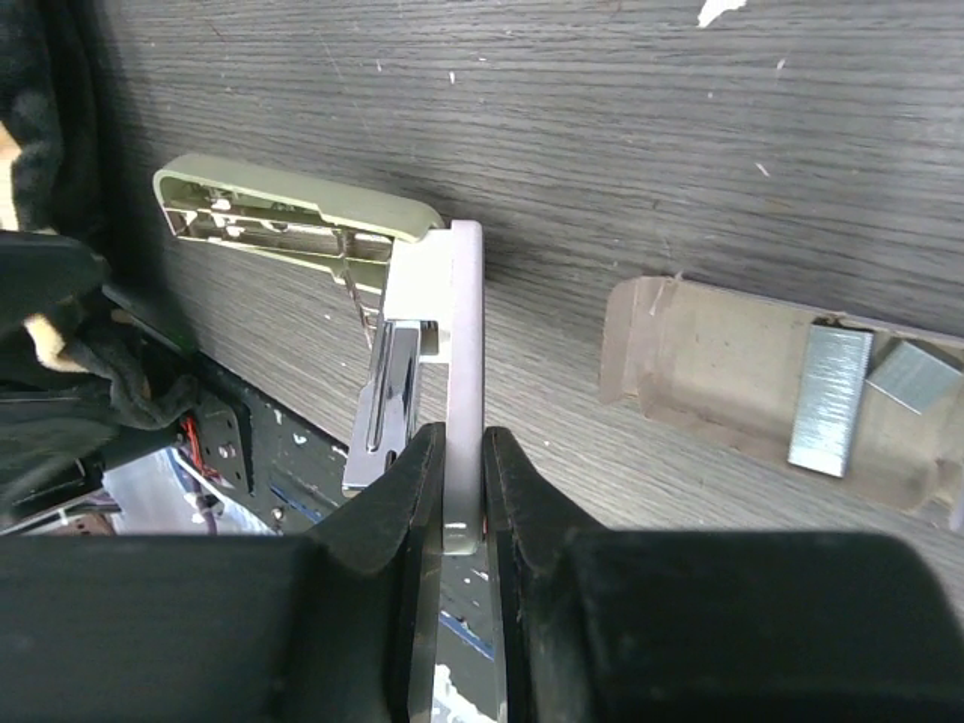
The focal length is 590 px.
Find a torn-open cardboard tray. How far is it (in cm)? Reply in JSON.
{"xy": [708, 357], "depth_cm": 15.8}
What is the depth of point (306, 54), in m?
0.227
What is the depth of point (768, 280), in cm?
14.3
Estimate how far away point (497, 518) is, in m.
0.089
